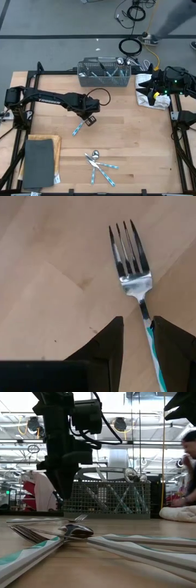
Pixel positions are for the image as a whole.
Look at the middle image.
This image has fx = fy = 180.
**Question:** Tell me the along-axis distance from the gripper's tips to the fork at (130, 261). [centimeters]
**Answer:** ~6.1 centimeters

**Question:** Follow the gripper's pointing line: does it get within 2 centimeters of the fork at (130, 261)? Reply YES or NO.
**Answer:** NO

